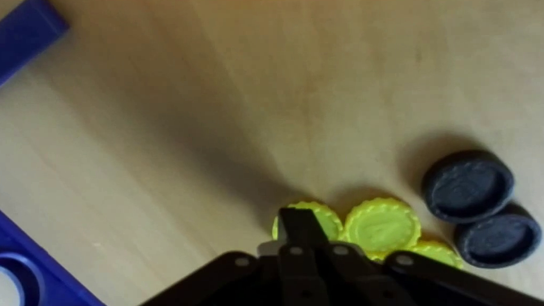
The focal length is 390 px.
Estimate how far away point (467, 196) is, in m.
0.154
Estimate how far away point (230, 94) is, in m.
0.149
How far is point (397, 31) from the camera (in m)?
0.129
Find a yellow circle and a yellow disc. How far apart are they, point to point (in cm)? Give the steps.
Yellow circle: at (441, 248), depth: about 17.1 cm
Yellow disc: at (382, 227), depth: about 16.8 cm
Gap in the image plane: about 2.9 cm
Depth gap = 17.1 - 16.8 = 0.3 cm
Straight-line distance = sqrt(gap in the image plane^2 + depth gap^2) = sqrt(2.9^2 + 0.3^2) = 2.9 cm
